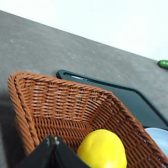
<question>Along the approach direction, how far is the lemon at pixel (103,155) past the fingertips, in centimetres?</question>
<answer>8.7 centimetres</answer>
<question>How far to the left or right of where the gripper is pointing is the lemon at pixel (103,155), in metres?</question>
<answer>right: 0.053 metres</answer>
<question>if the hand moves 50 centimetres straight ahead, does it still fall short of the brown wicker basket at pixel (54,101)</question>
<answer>nope</answer>
